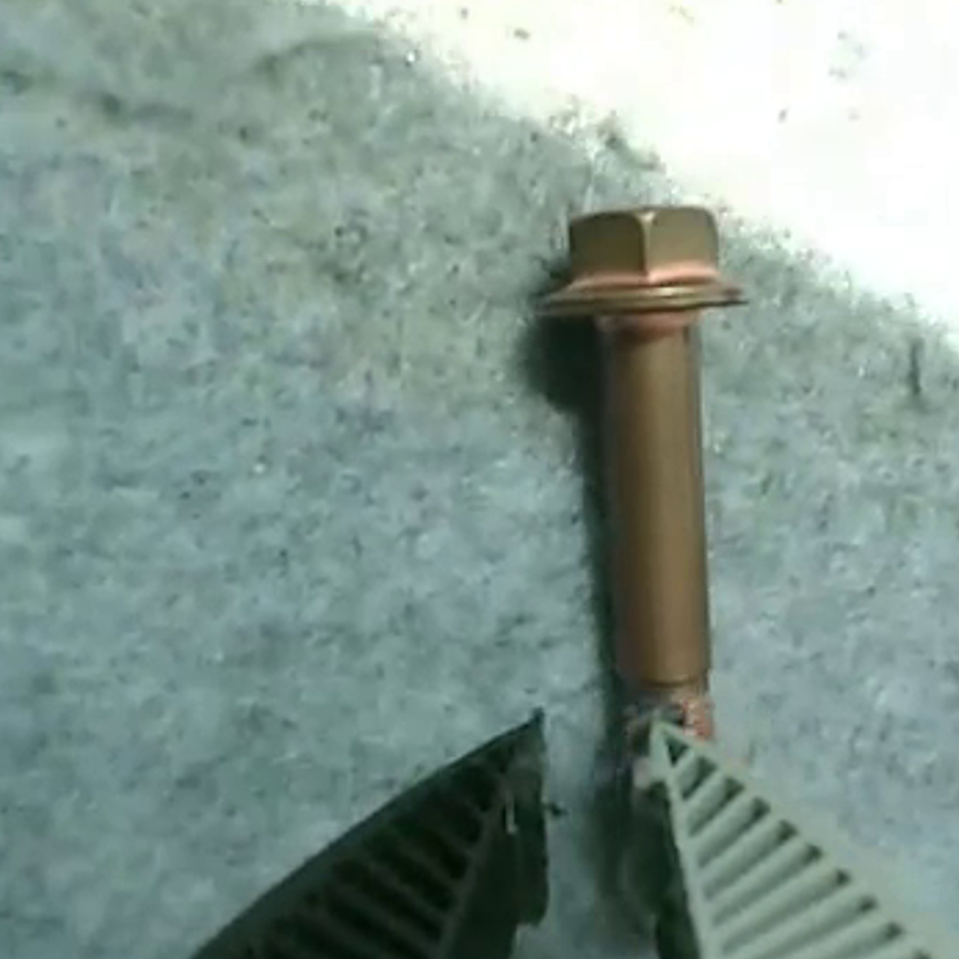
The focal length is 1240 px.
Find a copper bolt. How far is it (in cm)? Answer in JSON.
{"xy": [645, 277], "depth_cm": 11.6}
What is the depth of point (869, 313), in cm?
14.0
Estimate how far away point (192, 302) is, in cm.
11.5
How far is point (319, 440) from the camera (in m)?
0.12
